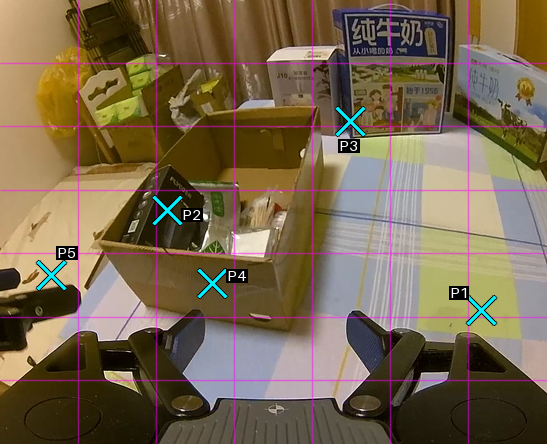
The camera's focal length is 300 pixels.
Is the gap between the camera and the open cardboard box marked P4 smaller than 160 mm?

No.

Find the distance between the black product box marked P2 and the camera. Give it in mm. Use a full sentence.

From the lens, the black product box marked P2 is about 370 mm away.

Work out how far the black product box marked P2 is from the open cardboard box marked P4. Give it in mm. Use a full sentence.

The 3D distance between the black product box marked P2 and the open cardboard box marked P4 comes to 128 mm.

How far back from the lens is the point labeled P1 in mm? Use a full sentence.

In this image, the depth of the point labeled P1 is roughly 304 mm.

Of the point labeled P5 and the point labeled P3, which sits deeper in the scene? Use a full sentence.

In terms of distance to the camera, between the point labeled P5 and the point labeled P3 the larger belongs to the point labeled P5.

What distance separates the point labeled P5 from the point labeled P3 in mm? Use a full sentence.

The point labeled P5 and the point labeled P3 are 1122 mm apart.

